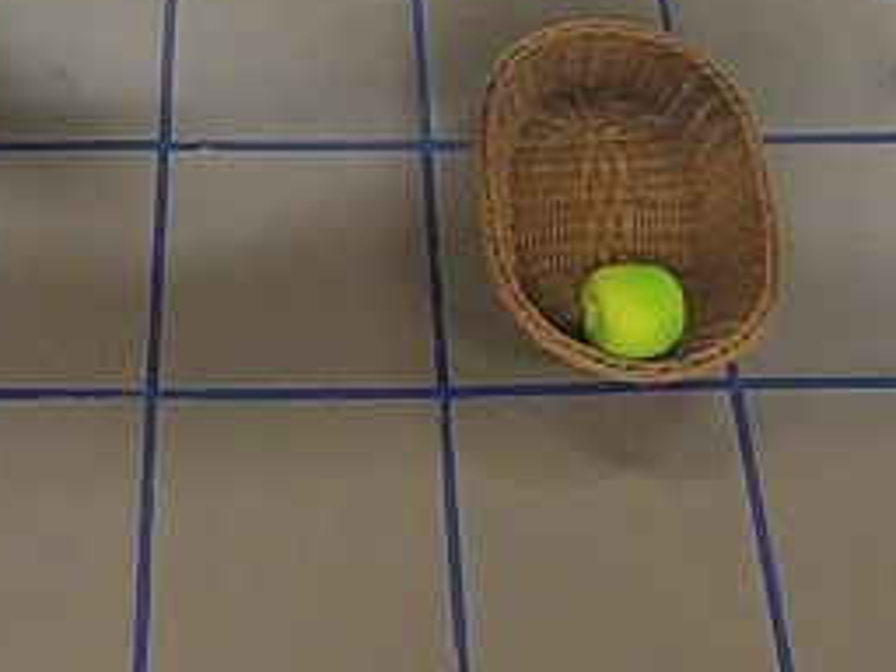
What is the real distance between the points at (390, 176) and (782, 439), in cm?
39.3
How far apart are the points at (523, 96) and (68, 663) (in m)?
0.614
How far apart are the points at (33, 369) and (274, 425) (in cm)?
20.8
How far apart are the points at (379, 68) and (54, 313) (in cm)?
38.1
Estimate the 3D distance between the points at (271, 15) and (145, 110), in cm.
16.1
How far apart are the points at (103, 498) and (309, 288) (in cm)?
24.7
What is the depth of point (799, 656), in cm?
95.5
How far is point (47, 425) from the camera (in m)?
1.052
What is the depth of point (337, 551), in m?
1.000
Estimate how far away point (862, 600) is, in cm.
97.6
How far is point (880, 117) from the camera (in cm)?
118.8
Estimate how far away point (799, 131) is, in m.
1.183
